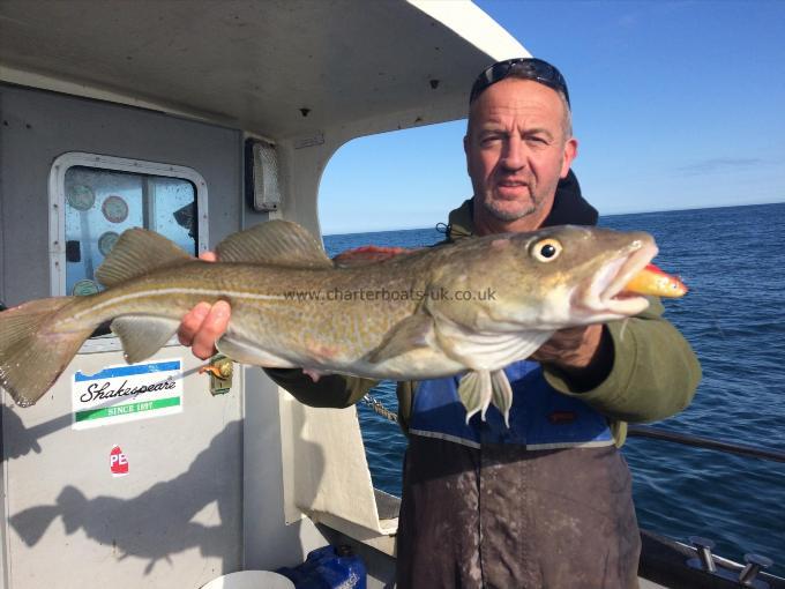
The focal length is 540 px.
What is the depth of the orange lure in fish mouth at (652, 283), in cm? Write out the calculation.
Edges: (625, 286), (687, 291)
Actual size ≈ 5.6 cm
Apparent size = √((687 - 625)² + (291 - 286)²) = 62 px
Depth = focal length · actual size / apparent size = 540 · 5.6 / 62 = 48.8 cm
